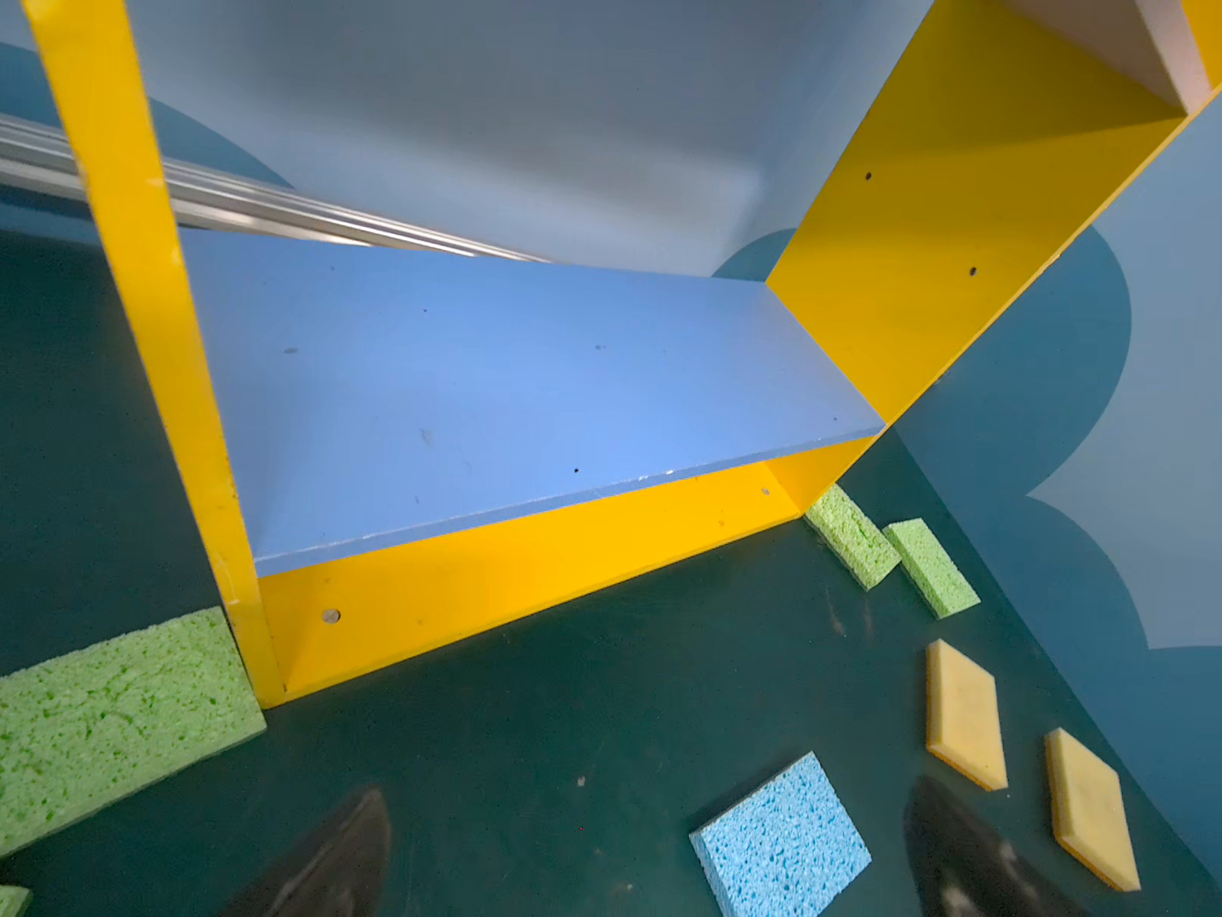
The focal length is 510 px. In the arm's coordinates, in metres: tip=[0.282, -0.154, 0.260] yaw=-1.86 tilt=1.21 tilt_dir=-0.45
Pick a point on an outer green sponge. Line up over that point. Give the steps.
Outer green sponge: pixel (53, 740)
Spot straight below the gripper: below the picture
Offset right in the picture ≈ -0.188 m
Offset up in the picture ≈ 0.057 m
Picture right, in the arm's axes = (cos(yaw), sin(yaw)) = (cos(-1.86), sin(-1.86)) = (-0.285, -0.958)
Picture up, in the arm's axes = (-sin(yaw), cos(yaw)) = (0.958, -0.285)
Move = offset right · picture right + offset up · picture up = -0.188 · (-0.285, -0.958) + 0.057 · (0.958, -0.285) = (0.108, 0.164) m
Target = tip + move = (0.282, -0.154) + (0.108, 0.164) = (0.390, 0.010) m
Length of the move = √(0.108² + 0.164²) = 0.196 m
Lined up before the move (within 0.02 m)? 0.196 ≥ 0.02, so no
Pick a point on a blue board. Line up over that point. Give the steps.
Blue board: pixel (440, 393)
Spot straight below the gripper: below the picture
Offset right in the picture ≈ -0.069 m
Offset up in the picture ≈ 0.197 m
Picture right, in the arm's axes = (cos(yaw), sin(yaw)) = (cos(-1.86), sin(-1.86)) = (-0.285, -0.958)
Picture up, in the arm's axes = (-sin(yaw), cos(yaw)) = (0.958, -0.285)
Move = offset right · picture right + offset up · picture up = -0.069 · (-0.285, -0.958) + 0.197 · (0.958, -0.285) = (0.208, 0.010) m
Target = tip + move = (0.282, -0.154) + (0.208, 0.010) = (0.490, -0.144) m
Length of the move = √(0.208² + 0.010²) = 0.208 m
Lined up before the move (within 0.02 m)? 0.208 ≥ 0.02, so no
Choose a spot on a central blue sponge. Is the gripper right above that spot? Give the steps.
Central blue sponge: pixel (781, 851)
Spot straight below the gripper: below the picture
Offset right in the picture ≈ 0.206 m
Offset up in the picture ≈ 0.037 m
Picture right, in the arm's axes = (cos(yaw), sin(yaw)) = (cos(-1.86), sin(-1.86)) = (-0.285, -0.958)
Picture up, in the arm's axes = (-sin(yaw), cos(yaw)) = (0.958, -0.285)
Move = offset right · picture right + offset up · picture up = 0.206 · (-0.285, -0.958) + 0.037 · (0.958, -0.285) = (-0.023, -0.208) m
Target = tip + move = (0.282, -0.154) + (-0.023, -0.208) = (0.259, -0.362) m
Length of the move = √((-0.023)² + (-0.208)²) = 0.209 m
Lined up (within 0.02 m)? 0.209 ≥ 0.02, so no
